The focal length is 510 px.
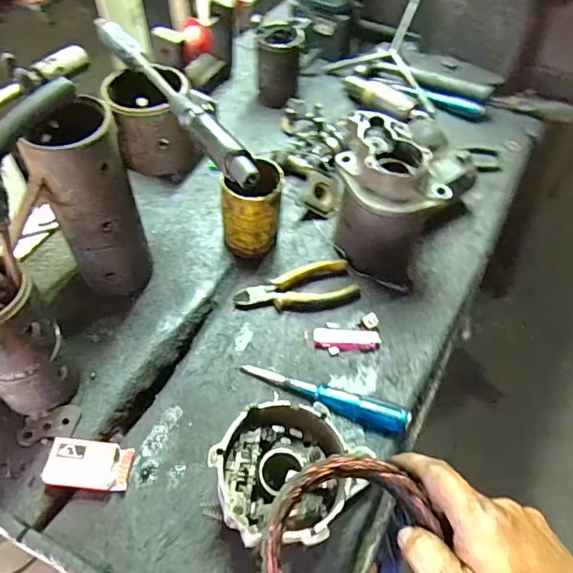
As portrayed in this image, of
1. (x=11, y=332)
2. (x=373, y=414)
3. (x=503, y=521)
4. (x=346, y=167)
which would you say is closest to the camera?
(x=503, y=521)

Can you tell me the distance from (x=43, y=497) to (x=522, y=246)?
1.48 meters

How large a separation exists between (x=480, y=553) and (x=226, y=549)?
11.35 inches

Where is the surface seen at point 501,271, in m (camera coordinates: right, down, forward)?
(0.673, -0.046, 1.605)

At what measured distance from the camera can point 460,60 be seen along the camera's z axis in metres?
0.90

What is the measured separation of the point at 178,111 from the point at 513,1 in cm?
61.0

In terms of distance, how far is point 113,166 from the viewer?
1.694 feet

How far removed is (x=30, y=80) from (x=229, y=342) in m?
0.34

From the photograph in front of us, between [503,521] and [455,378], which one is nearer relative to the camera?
[503,521]

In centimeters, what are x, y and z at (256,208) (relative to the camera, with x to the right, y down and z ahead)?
(-3.6, -9.3, 61.4)

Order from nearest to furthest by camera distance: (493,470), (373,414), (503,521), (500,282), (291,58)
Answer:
1. (503,521)
2. (373,414)
3. (291,58)
4. (493,470)
5. (500,282)

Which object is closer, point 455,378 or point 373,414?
point 373,414

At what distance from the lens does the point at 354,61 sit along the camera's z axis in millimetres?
932

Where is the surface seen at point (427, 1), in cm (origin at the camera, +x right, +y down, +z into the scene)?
(24.1, -48.7, 87.3)

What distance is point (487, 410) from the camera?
4.511ft

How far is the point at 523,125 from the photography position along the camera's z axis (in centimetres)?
85.2

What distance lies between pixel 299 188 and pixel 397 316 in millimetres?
250

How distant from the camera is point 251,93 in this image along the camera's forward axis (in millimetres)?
902

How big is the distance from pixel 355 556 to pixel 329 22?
0.85 meters

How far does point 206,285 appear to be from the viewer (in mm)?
665

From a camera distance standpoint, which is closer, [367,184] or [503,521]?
[503,521]

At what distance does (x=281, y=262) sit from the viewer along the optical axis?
0.70 metres

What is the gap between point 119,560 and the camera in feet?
1.57
